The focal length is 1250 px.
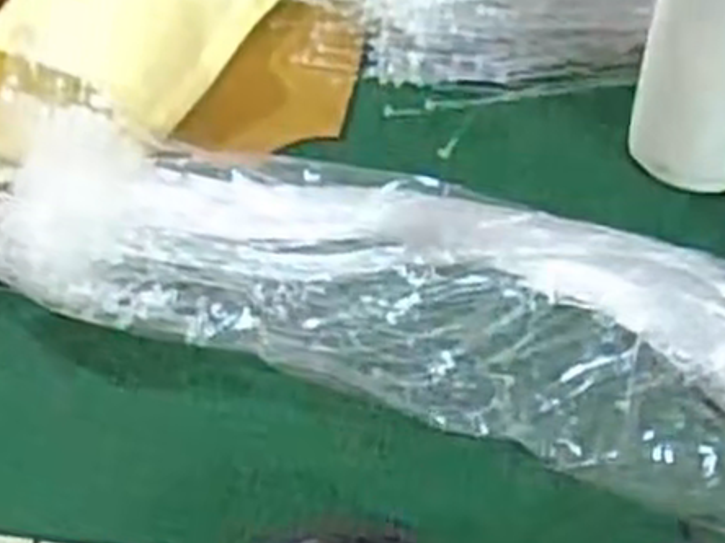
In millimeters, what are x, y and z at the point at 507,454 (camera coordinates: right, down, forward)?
(53, 67, 457)

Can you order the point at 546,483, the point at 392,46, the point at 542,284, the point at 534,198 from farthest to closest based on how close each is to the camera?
the point at 392,46, the point at 534,198, the point at 542,284, the point at 546,483

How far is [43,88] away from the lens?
1.625ft

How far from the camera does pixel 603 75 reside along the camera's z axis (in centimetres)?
63.0

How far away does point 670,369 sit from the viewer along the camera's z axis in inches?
18.47

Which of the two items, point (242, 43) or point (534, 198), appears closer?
point (534, 198)

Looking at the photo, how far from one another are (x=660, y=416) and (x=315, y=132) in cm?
23.0

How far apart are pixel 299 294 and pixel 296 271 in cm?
1.1

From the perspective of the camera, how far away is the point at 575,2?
2.182 feet

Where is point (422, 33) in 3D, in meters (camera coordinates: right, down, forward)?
(0.031, -0.122, 0.638)

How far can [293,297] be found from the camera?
48.9 cm

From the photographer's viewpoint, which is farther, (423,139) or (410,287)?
(423,139)

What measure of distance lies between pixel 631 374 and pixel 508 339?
0.160ft

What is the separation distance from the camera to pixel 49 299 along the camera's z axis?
1.552 ft

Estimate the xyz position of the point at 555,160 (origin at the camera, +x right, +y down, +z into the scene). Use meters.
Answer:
(0.092, -0.053, 0.588)

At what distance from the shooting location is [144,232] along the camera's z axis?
19.23 inches

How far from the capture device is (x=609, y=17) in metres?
0.665

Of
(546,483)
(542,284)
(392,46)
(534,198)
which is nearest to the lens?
(546,483)

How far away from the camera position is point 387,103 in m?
0.620

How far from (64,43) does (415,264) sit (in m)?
0.199

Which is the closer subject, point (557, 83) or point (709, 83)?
point (709, 83)

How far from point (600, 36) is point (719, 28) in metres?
0.152

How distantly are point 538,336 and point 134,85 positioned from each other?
21.6cm
